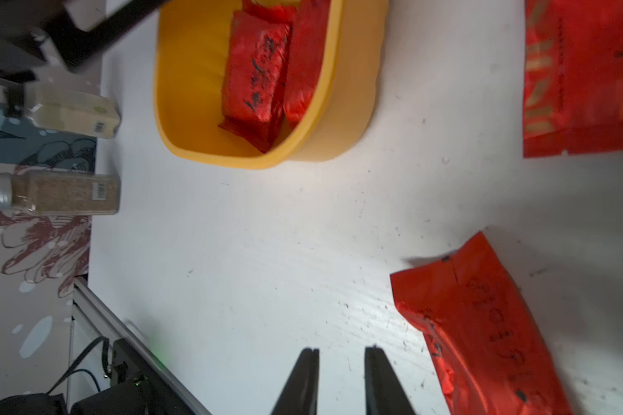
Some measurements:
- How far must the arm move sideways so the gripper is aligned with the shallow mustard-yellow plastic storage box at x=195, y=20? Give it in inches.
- left 4.3 in
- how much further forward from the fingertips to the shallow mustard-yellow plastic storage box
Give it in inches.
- 7.0 in
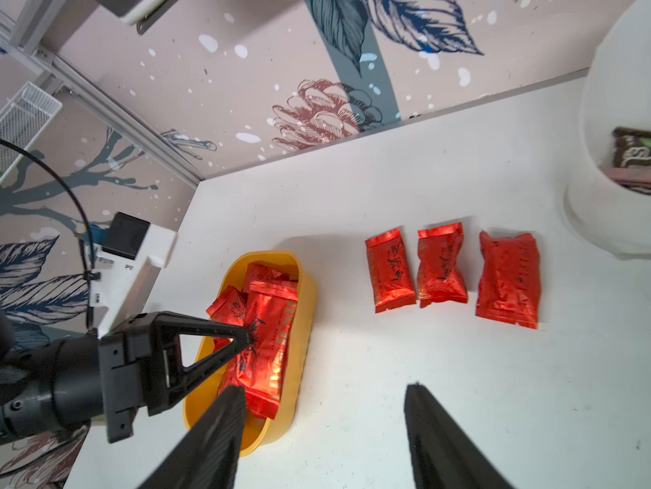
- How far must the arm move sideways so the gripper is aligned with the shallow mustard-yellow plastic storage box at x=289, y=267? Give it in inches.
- left 2.1 in
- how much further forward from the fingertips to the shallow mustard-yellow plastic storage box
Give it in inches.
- 11.8 in
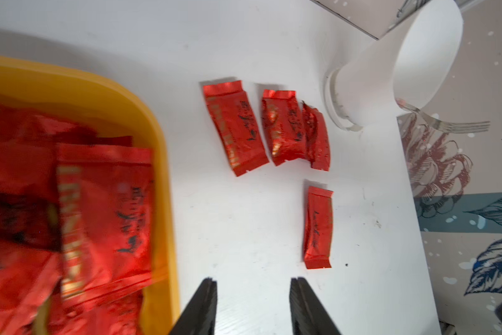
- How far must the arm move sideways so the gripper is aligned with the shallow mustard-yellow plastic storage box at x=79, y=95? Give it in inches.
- left 4.7 in
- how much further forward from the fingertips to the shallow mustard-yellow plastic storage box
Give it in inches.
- 3.4 in
